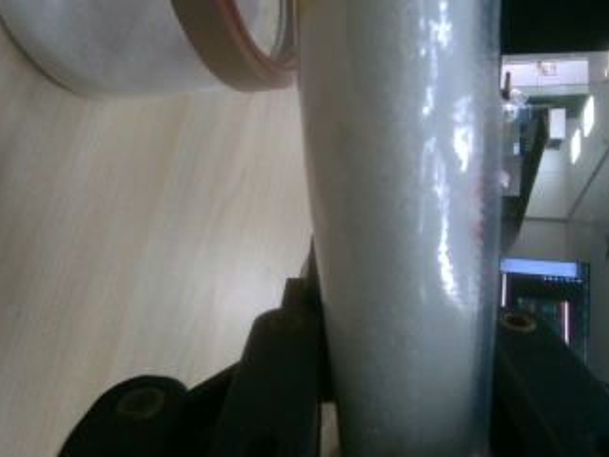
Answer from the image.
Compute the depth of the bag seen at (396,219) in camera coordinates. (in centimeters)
5.8

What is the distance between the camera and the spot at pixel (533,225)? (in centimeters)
364.0

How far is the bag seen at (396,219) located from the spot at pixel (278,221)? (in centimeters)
30.2

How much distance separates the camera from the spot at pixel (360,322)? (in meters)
0.064

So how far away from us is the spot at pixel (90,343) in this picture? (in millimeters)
194

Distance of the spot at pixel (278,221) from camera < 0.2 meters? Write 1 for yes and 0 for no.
0

